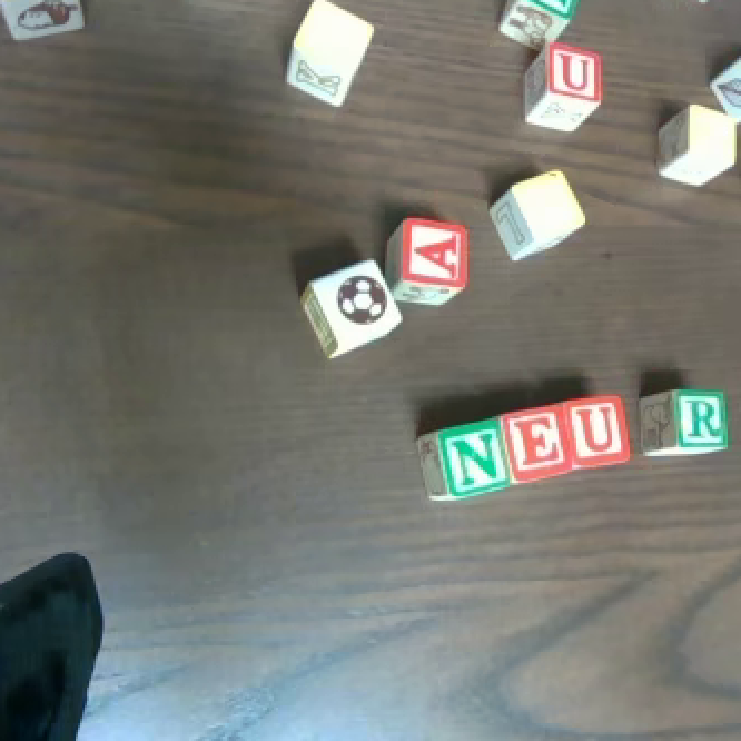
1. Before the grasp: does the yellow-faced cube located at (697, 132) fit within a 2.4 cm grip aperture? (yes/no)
No
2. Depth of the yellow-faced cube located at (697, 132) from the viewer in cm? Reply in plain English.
38.4 cm.
